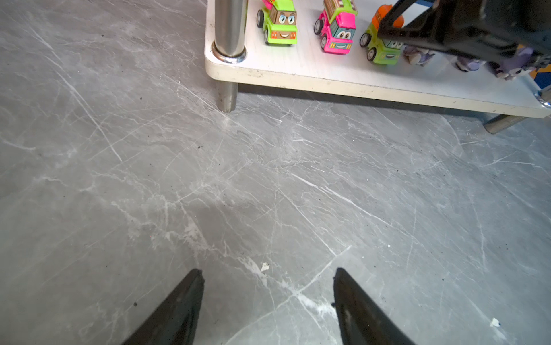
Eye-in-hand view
Depth to the point at (244, 315), please. Answer in millimeters. Roughly is fine. Leave out the unit.
=> 152
what is distance between the point at (292, 134) and the point at (244, 315)
Answer in millimeters. Roughly is fine. Leave out the unit.
=> 176
How far into the scene is the point at (490, 13), counting from the camera (millimeters)? Roughly is fine. Leave out the unit.
=> 109
hey which is further back, the point at (444, 86) or the point at (115, 275)
=> point at (444, 86)
How far away does the point at (292, 134) sit from the point where this was shot (millimeters)? Roughly is fine. Leave out the unit.
=> 235
I want to know how far the point at (118, 269) is from the camera. Answer in millimeters. Roughly is fine. Leave out the unit.
=> 145
